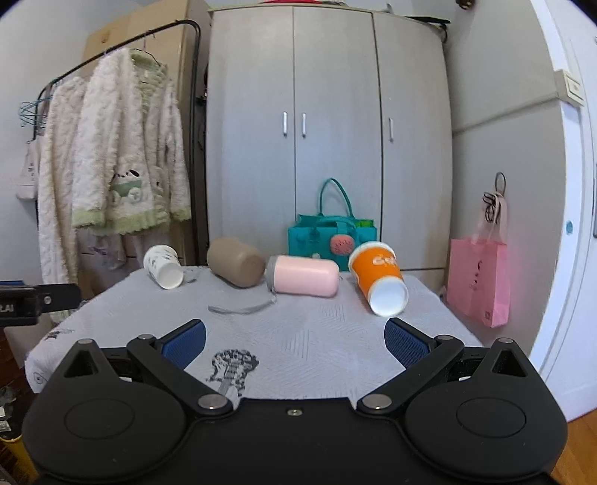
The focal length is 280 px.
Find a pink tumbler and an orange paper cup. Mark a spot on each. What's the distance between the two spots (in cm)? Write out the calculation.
Pink tumbler: pixel (293, 275), depth ≈ 44.3 cm
Orange paper cup: pixel (372, 263), depth ≈ 42.8 cm
Difference in the image plane ≈ 12.6 cm
Depth difference = 44.3 - 42.8 = 1.5 cm
Total distance = sqrt(difference in the image plane^2 + depth difference^2) = sqrt(12.6^2 + 1.5^2) = 12.7 cm
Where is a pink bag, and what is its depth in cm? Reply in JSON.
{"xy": [477, 278], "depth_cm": 80.6}
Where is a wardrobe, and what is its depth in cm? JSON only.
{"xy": [318, 93], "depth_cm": 95.3}
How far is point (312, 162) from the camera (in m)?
1.03
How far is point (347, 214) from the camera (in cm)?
107.4
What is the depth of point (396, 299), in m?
0.38
